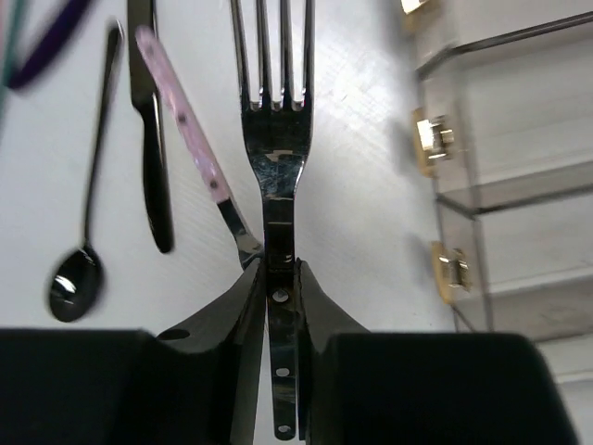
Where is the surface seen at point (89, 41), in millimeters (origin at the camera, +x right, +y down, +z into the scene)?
(-131, -118, 227)

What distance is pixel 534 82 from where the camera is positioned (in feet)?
0.71

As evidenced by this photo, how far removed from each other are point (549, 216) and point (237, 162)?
20.8 centimetres

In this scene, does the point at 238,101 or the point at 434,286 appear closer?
the point at 238,101

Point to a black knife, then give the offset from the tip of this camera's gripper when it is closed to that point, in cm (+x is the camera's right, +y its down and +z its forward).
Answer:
(150,158), offset (-9.1, -6.3, 9.2)

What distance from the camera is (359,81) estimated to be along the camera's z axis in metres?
0.22

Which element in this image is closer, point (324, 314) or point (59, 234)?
point (324, 314)

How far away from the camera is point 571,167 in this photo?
22.7cm

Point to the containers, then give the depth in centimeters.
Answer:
(519, 181), 23.1 centimeters

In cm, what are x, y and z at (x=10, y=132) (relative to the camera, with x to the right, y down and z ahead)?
(-19.5, -6.5, 24.4)

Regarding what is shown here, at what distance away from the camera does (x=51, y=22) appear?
8.88 inches

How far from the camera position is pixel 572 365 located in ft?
0.85

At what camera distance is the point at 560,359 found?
0.26 m

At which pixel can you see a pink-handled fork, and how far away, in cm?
[178,111], 23.4 cm

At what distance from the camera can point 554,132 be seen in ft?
0.73

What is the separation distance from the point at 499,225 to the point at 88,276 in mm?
287

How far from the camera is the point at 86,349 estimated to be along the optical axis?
3.3 centimetres

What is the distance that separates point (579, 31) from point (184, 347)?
270mm

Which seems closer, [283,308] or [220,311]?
[220,311]

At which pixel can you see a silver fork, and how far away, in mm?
(276, 177), 130 mm

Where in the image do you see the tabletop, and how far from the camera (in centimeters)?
[361, 185], 23.9 centimeters

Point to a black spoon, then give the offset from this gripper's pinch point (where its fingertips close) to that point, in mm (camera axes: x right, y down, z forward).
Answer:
(75, 283), offset (-152, 23, 107)

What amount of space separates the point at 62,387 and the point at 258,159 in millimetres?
105
